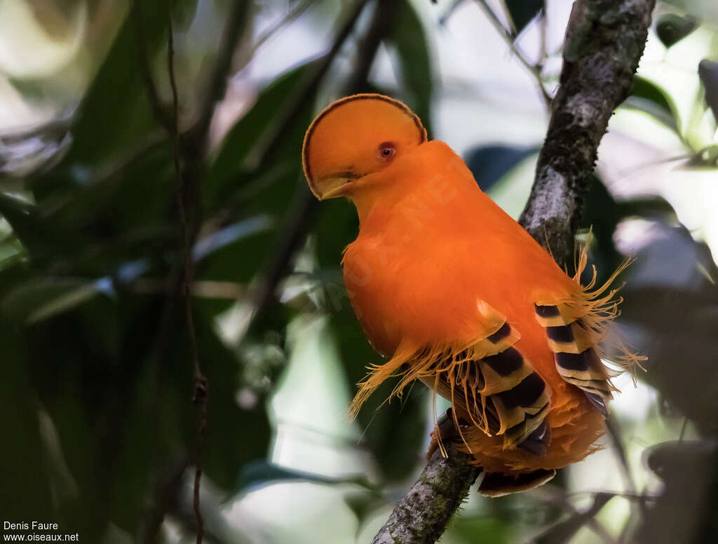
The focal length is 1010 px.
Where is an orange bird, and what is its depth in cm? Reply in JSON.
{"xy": [463, 298], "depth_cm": 57.1}
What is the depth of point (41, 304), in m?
0.792
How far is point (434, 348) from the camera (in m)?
0.576
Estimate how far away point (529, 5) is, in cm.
76.5
